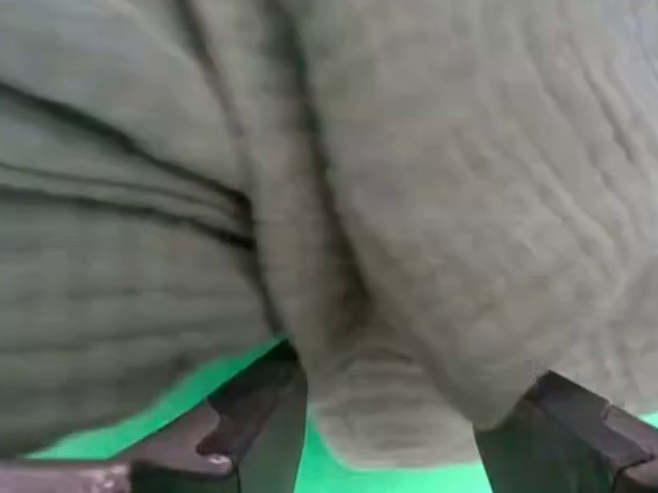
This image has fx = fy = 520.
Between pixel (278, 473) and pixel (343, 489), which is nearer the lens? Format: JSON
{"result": "pixel (278, 473)"}
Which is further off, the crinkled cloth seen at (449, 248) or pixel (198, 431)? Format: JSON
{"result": "crinkled cloth seen at (449, 248)"}
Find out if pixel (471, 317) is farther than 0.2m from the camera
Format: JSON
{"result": false}
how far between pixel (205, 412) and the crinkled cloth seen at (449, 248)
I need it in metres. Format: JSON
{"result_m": 0.045}
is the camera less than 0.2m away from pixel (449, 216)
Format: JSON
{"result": true}
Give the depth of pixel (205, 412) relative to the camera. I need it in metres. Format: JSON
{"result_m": 0.068}
